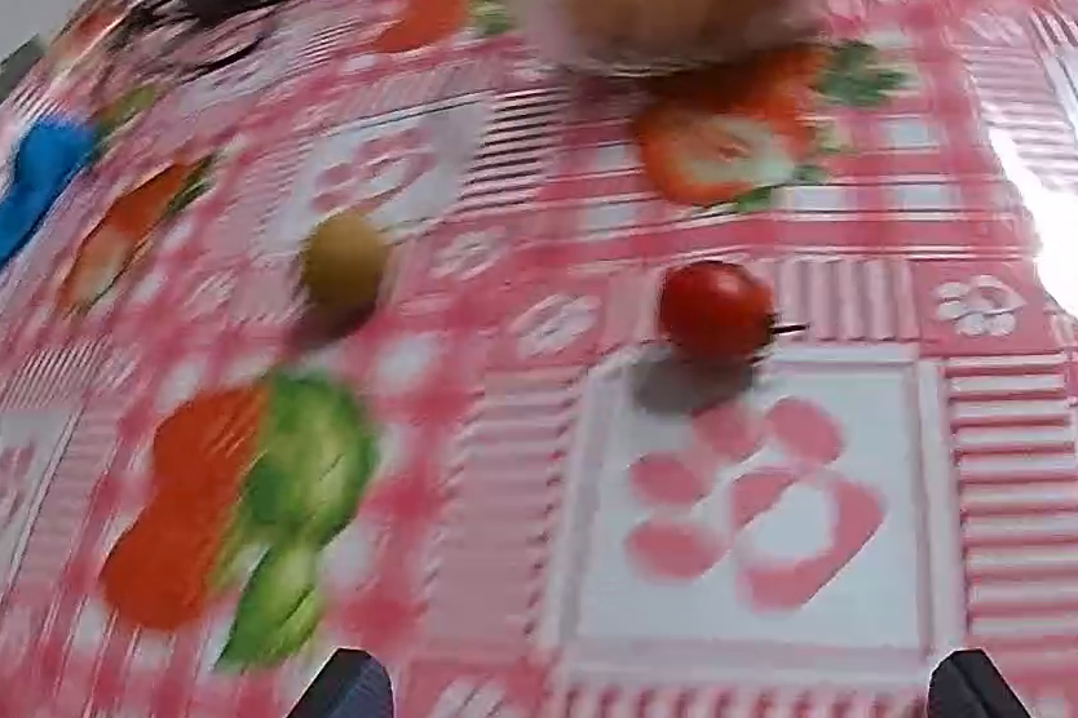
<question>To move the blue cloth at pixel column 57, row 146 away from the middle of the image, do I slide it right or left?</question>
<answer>left</answer>
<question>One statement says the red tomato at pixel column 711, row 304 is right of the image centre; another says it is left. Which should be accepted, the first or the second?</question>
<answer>the first</answer>
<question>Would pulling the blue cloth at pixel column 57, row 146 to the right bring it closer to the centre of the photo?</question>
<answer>yes</answer>
